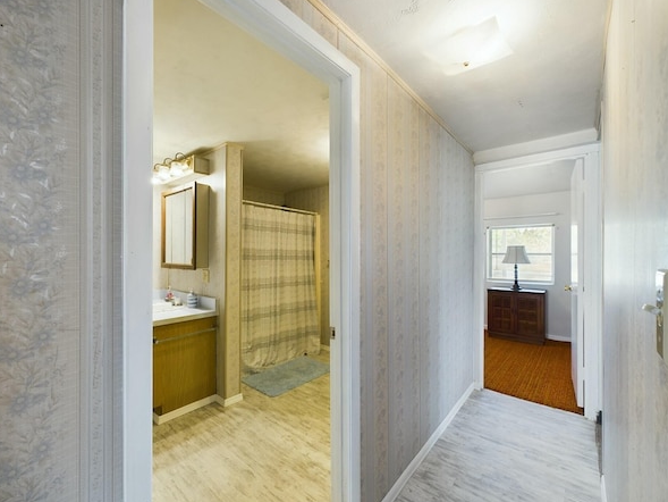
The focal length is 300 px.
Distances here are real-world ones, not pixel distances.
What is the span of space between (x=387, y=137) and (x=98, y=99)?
128 centimetres

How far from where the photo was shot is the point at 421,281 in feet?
6.35

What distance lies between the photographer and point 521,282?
198 inches

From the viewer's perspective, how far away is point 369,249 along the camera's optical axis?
1.44 m

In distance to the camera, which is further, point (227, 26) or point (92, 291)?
point (227, 26)

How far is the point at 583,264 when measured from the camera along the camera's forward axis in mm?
2529

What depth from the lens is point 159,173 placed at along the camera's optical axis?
2.92 m

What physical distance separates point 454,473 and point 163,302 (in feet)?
9.71

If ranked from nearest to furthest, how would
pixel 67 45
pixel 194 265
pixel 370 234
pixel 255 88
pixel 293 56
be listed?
pixel 67 45
pixel 293 56
pixel 370 234
pixel 255 88
pixel 194 265

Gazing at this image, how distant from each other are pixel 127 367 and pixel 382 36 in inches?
63.4

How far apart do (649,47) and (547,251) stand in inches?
196

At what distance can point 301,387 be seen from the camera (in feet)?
9.63

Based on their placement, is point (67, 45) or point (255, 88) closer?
point (67, 45)

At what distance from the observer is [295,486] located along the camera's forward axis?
165 cm

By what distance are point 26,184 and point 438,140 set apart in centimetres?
229

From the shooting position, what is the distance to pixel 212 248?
2.75 meters

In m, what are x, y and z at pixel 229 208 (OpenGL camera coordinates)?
(-0.95, 0.38, -2.67)

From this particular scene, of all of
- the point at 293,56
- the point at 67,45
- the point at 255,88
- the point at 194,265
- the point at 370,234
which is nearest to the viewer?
the point at 67,45

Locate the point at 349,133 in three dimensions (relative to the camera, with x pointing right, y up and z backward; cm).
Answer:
(7, 51, -130)

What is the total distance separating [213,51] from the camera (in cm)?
152

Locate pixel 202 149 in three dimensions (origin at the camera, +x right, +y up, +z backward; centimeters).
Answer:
(-126, 96, -283)

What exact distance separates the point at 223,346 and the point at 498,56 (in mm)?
2786

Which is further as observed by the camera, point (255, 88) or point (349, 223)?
point (255, 88)
